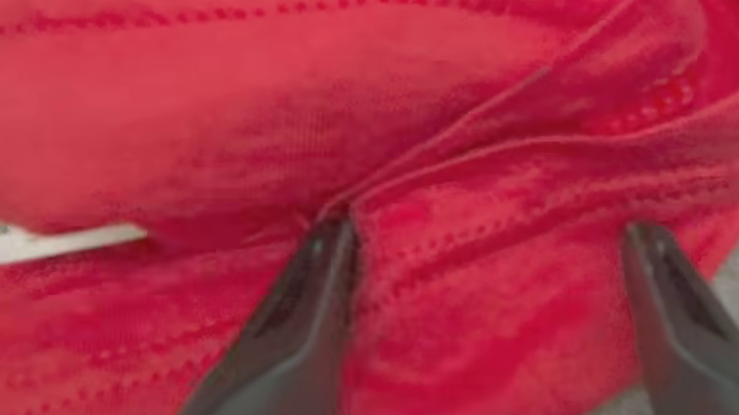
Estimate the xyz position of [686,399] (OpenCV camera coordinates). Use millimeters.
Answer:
(35, 22, 73)

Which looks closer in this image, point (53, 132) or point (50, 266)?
point (53, 132)

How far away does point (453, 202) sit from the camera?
9.7 centimetres

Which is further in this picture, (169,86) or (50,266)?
(50,266)

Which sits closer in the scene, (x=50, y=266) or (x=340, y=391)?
(x=340, y=391)

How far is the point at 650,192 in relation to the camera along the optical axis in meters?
0.097

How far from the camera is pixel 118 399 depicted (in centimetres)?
10.8

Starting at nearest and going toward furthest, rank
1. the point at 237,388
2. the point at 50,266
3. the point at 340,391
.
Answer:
the point at 237,388 < the point at 340,391 < the point at 50,266

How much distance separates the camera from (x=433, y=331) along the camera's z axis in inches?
3.82

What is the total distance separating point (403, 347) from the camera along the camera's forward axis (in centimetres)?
9.7

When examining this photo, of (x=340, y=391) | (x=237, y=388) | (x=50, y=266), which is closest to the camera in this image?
(x=237, y=388)

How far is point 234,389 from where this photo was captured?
7.6 cm

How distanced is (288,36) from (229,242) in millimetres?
38

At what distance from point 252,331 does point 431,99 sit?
3.5 cm

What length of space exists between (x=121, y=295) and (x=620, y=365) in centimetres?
7.6

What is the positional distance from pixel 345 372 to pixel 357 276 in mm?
13

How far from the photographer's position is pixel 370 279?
0.098 metres

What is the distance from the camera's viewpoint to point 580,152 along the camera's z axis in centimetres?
9.3

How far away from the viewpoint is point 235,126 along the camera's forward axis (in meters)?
0.089

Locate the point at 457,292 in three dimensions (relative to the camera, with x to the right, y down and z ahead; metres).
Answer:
(0.012, 0.012, 0.097)

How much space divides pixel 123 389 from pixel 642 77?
8.6 centimetres

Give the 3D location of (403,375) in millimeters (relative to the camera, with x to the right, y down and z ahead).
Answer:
(5, 23, 96)

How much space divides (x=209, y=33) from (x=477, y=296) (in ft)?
0.158
